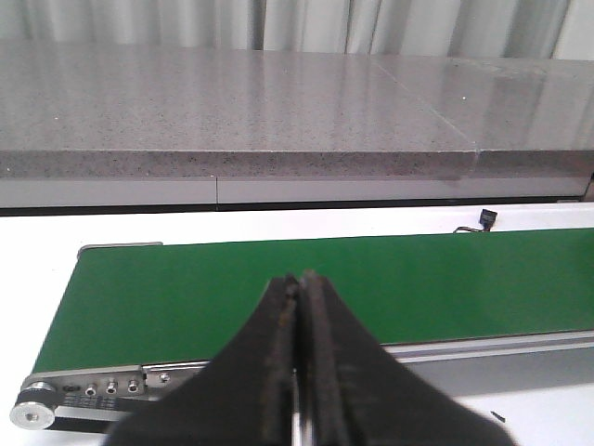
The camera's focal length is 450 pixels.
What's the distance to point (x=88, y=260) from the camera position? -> Looks like 43.6 cm.
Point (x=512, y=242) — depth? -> 50.3 cm or so.
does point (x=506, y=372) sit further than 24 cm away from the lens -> yes
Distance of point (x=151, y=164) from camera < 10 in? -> no
